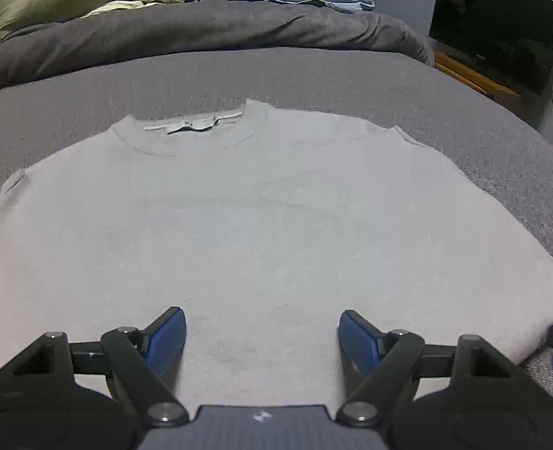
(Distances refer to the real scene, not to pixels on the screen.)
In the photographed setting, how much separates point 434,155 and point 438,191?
0.087 metres

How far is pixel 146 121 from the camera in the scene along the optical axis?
1.274ft

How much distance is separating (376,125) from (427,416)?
43.0 centimetres

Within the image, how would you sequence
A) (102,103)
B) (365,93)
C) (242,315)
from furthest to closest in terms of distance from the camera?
(365,93)
(102,103)
(242,315)

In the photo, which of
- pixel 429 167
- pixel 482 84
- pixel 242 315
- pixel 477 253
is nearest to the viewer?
pixel 242 315

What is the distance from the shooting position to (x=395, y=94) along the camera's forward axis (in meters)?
0.570

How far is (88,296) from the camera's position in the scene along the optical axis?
7.58 inches

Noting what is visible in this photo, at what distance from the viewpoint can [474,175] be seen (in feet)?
1.205

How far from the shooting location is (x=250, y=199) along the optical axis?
28.3 centimetres

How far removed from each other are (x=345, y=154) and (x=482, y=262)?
0.188 m

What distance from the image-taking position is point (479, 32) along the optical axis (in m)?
1.263

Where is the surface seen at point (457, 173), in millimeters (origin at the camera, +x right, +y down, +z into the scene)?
(216, -63, 351)

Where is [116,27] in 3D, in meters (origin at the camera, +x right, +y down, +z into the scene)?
(-0.362, -0.463, 0.603)

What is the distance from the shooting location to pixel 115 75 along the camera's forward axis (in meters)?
0.555

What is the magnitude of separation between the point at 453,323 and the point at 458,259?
70 mm

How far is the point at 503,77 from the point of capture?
4.119 feet

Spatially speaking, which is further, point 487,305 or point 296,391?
point 487,305

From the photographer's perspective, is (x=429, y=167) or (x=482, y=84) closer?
(x=429, y=167)

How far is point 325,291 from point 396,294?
0.050m

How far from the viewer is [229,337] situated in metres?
0.181

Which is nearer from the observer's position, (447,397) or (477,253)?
(447,397)

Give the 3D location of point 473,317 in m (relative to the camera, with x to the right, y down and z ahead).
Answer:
(0.139, 0.063, 0.197)

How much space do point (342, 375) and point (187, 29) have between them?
0.774 m
